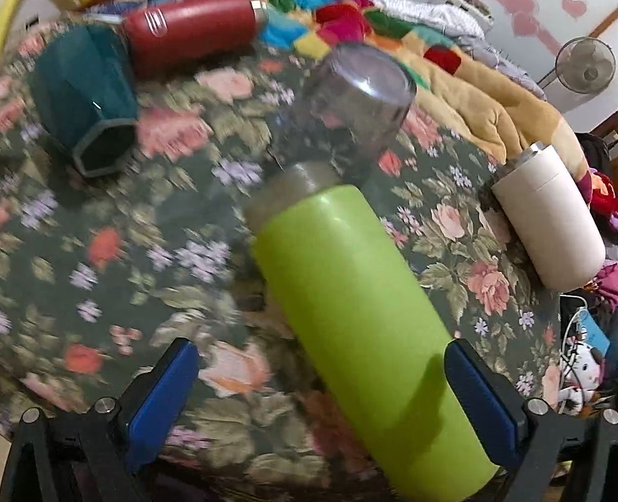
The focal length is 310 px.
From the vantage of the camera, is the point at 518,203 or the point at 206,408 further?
the point at 518,203

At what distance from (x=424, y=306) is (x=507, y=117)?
2.027 feet

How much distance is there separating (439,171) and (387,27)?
54.4cm

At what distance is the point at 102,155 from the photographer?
5.44 inches

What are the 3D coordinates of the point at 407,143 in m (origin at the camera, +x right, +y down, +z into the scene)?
(0.088, -0.097, 0.253)

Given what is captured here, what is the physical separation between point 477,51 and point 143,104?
0.776 m

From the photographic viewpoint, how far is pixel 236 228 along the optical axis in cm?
17.3

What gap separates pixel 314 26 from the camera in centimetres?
45.5

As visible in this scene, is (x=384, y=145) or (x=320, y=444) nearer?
(x=320, y=444)

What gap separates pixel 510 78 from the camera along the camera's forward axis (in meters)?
0.552

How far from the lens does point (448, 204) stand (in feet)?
0.795

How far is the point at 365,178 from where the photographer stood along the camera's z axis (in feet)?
0.691

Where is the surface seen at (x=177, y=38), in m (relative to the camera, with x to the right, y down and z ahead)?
(-0.099, -0.157, 0.170)

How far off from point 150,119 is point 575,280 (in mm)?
383

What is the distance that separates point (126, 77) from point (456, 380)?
0.743 feet

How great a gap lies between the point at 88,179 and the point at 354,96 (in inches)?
6.54

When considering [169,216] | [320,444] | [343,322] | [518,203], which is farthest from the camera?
[518,203]

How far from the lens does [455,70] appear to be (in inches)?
22.09

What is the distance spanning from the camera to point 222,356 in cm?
14.5

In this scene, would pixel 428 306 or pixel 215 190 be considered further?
pixel 215 190

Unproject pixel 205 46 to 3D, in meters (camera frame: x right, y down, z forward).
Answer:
(-0.084, -0.163, 0.194)

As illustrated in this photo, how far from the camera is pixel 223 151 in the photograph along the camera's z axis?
0.628 ft

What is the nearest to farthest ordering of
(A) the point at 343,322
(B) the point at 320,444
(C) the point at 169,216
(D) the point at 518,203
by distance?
(A) the point at 343,322 < (B) the point at 320,444 < (C) the point at 169,216 < (D) the point at 518,203
